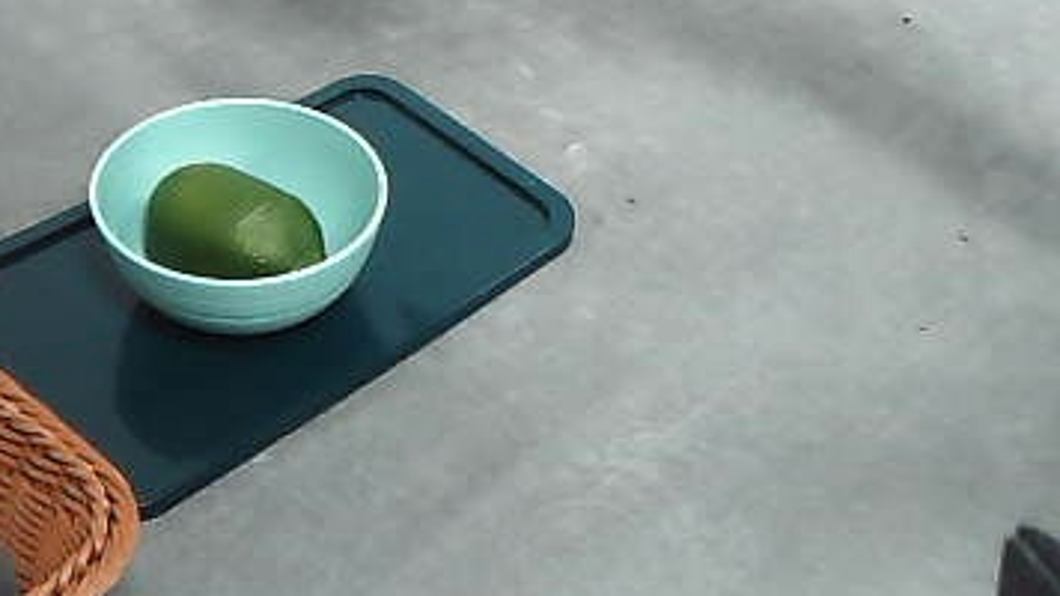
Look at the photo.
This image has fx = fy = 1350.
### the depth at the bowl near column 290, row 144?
roughly 24.0 inches

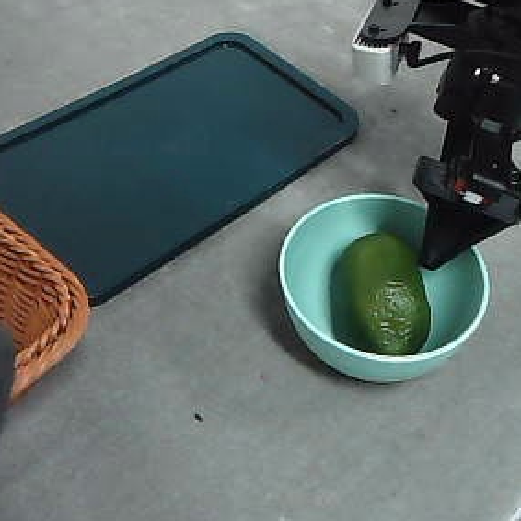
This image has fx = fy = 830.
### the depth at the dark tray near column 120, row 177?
roughly 23.1 inches

